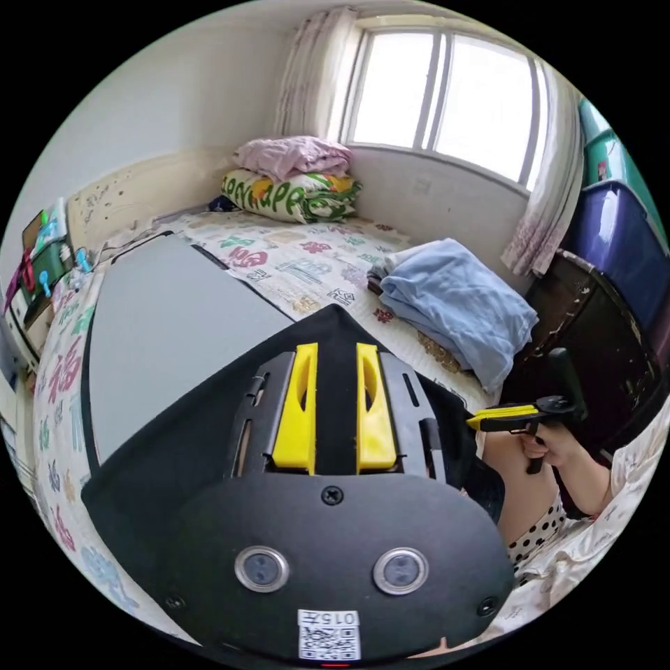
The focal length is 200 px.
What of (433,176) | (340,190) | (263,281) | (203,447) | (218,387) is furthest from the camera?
(340,190)

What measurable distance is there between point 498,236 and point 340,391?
5.360ft

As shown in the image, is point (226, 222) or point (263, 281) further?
point (226, 222)

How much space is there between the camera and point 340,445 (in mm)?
307

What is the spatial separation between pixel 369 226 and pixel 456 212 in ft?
2.44

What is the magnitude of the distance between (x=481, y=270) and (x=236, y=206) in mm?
2260

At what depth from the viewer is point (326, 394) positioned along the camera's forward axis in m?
0.37

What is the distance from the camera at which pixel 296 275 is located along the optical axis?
0.76 meters

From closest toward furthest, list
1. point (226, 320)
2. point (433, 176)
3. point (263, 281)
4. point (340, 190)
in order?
1. point (226, 320)
2. point (263, 281)
3. point (433, 176)
4. point (340, 190)

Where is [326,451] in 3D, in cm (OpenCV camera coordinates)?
(-1.4, 19.7, 29.8)

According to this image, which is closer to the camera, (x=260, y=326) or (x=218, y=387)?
(x=218, y=387)

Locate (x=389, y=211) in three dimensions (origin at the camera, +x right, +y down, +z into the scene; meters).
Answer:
(0.494, -1.121, 1.546)

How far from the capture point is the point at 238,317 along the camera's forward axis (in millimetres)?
514

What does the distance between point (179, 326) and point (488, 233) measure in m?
1.89

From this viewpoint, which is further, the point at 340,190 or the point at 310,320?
the point at 340,190

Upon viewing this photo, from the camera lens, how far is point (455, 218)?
1224 mm

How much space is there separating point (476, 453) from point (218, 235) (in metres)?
1.64

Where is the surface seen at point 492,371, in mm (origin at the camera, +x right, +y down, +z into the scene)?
(447, 99, 447)

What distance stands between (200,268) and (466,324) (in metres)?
1.02

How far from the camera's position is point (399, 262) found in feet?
2.08

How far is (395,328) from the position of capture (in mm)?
601

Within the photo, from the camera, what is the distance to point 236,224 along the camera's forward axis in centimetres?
130.5

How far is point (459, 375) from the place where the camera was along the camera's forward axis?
496 mm
